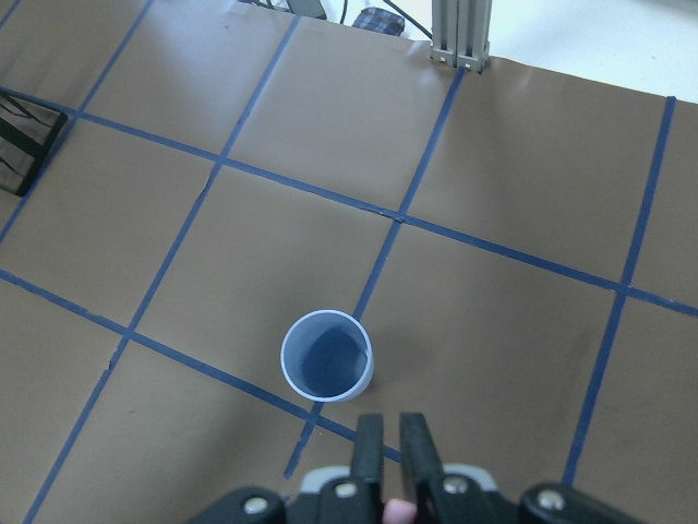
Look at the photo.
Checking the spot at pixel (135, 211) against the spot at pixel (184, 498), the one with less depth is the spot at pixel (184, 498).
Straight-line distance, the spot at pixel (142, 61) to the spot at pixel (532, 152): 22 in.
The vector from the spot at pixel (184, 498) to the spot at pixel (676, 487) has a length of 18 in.
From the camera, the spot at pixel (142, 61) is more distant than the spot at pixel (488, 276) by 7 in.
